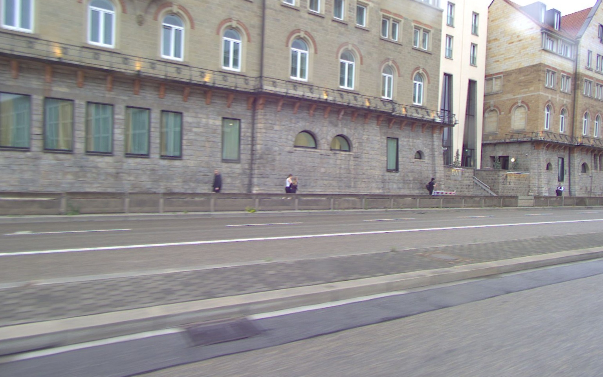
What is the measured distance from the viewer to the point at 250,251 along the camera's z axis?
305 inches

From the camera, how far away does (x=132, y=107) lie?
60.7ft

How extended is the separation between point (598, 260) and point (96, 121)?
1879cm

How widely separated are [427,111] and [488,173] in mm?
10912

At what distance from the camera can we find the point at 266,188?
2149 centimetres

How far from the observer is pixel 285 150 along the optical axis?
72.8ft

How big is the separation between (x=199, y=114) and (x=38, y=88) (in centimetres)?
707

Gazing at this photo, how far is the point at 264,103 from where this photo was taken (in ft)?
70.6

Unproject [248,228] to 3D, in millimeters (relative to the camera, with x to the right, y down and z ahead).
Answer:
(-1549, 1120, 11174)

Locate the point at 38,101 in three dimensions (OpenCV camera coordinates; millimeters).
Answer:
(-11340, -3594, 16332)

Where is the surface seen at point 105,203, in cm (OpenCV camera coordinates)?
(-740, 54, 1442)

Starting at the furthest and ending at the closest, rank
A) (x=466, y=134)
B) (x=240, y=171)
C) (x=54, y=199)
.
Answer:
(x=466, y=134) > (x=240, y=171) > (x=54, y=199)

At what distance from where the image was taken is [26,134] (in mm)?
16180

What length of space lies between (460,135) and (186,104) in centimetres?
2964

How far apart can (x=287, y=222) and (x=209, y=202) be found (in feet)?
15.9

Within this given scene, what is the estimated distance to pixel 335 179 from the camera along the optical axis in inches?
951

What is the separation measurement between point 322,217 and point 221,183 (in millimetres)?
6497

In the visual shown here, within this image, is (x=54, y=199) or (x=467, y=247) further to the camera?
(x=54, y=199)

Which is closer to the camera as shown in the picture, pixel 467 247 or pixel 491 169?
pixel 467 247

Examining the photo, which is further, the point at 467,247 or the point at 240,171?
the point at 240,171

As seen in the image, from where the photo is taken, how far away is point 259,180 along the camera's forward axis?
21.3 meters

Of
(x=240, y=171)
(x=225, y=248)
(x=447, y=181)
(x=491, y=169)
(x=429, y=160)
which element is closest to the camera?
(x=225, y=248)

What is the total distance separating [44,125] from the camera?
16.6m
